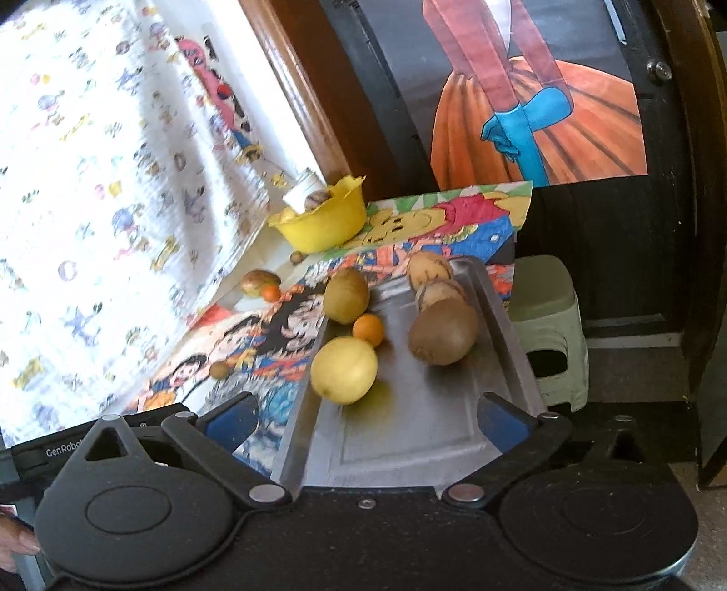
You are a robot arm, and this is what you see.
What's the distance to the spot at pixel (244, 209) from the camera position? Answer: 628 millimeters.
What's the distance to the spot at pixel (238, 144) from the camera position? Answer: 613 millimeters.
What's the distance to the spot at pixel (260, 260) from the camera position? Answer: 691 millimeters.
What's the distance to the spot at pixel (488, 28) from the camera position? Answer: 552 millimeters.
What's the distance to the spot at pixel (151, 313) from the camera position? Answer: 471 millimeters.
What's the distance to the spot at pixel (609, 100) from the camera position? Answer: 534 millimeters.
